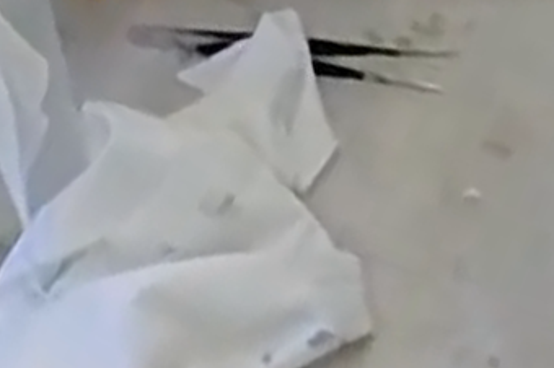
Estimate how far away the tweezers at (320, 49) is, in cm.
51.1
